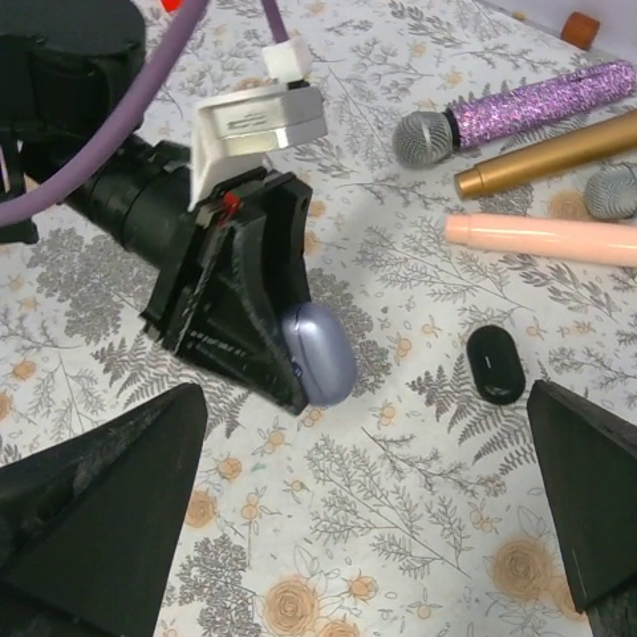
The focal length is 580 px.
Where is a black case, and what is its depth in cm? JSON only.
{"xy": [495, 362], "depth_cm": 45.4}
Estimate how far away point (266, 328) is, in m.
0.31
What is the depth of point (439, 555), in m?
0.43
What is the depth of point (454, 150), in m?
0.55
